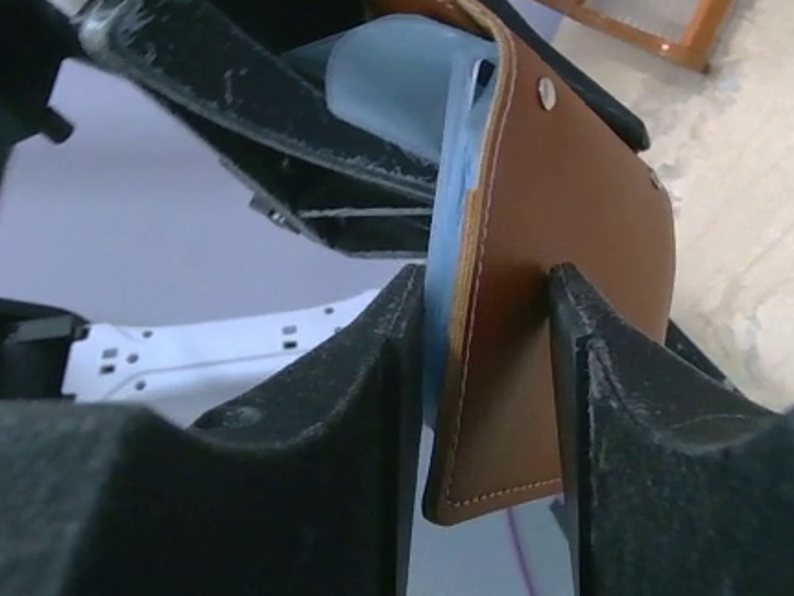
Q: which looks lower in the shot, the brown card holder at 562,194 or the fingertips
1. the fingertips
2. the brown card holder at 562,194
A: 1
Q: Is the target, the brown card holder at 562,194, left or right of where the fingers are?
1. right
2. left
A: 1
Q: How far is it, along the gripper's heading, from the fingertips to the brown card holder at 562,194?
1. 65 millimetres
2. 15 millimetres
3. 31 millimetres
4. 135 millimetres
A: 2
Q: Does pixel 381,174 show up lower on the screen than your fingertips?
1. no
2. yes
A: 1
